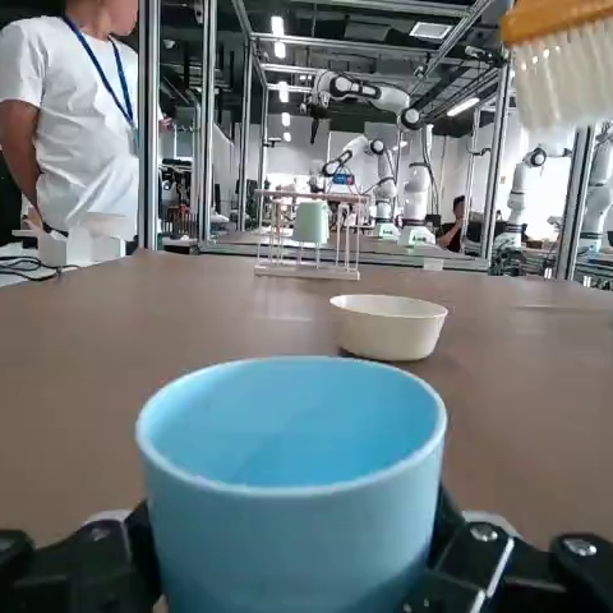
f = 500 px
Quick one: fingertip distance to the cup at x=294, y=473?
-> 0.8 centimetres
